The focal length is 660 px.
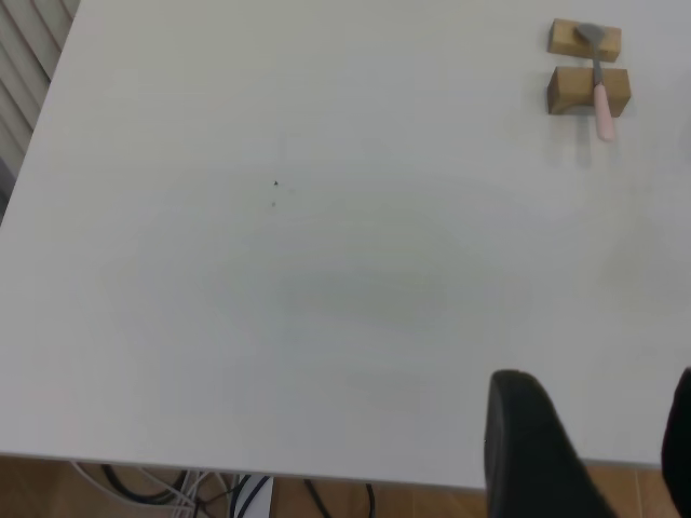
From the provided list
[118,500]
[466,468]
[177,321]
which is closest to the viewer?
[466,468]

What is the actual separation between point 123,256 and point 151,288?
38 millimetres

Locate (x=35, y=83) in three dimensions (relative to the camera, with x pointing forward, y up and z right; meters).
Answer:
(0.778, 0.214, -0.370)

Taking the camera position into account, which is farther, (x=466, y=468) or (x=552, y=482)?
(x=466, y=468)

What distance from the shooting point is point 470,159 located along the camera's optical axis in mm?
566

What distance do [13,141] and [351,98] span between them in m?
0.517

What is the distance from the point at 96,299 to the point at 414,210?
25.9 centimetres

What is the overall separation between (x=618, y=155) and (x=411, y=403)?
28.1 centimetres

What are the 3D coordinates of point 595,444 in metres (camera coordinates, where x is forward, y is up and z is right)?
(0.461, -0.123, 0.168)

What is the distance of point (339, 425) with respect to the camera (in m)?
0.468

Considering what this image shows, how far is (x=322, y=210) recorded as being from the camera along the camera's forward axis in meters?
0.545

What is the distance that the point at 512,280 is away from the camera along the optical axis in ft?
1.693

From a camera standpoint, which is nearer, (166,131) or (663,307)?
(663,307)

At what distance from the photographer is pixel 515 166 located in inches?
22.15

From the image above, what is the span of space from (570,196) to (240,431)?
323mm

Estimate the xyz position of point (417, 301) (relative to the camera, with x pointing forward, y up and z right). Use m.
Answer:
(0.508, -0.027, 0.050)

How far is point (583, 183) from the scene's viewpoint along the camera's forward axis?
1.820 ft

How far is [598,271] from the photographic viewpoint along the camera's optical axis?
51.9 cm

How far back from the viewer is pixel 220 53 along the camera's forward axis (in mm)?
620

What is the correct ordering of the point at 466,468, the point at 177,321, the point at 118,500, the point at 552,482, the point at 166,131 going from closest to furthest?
the point at 552,482, the point at 466,468, the point at 177,321, the point at 166,131, the point at 118,500

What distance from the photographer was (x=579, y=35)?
609mm

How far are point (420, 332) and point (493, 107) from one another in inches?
8.90
